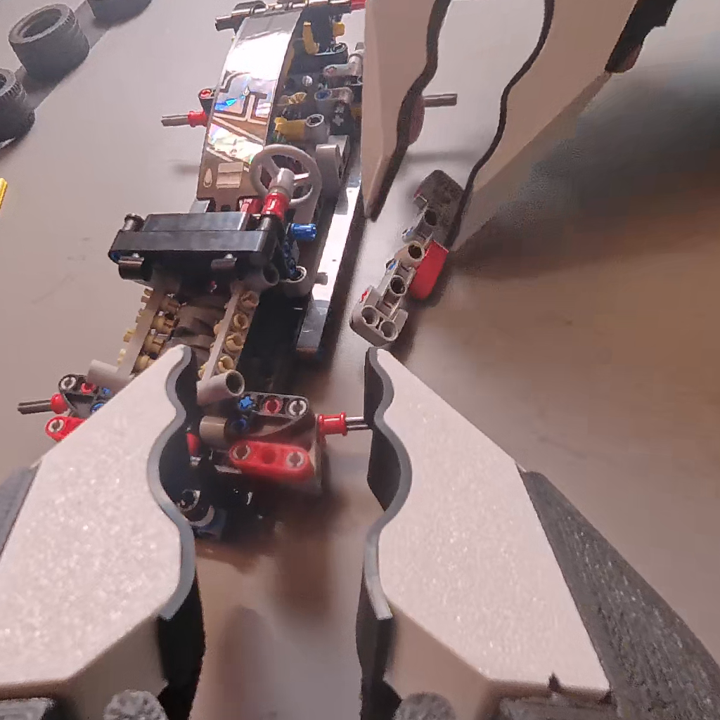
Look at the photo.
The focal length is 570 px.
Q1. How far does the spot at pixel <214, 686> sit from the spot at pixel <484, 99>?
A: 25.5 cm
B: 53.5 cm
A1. A

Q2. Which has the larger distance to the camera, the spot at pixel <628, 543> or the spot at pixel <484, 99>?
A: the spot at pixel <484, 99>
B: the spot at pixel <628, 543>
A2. A

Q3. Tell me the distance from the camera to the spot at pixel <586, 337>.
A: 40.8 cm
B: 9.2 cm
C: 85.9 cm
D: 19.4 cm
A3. D

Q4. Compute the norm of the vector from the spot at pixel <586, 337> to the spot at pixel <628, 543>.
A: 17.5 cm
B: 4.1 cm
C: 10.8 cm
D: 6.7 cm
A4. D

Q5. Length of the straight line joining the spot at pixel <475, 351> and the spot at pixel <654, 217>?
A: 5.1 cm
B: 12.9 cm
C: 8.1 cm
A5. C

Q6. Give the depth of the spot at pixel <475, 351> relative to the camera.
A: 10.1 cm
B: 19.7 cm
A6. B

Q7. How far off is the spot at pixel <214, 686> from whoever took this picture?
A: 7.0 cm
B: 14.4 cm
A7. B

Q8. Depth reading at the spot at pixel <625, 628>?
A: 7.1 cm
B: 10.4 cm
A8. A

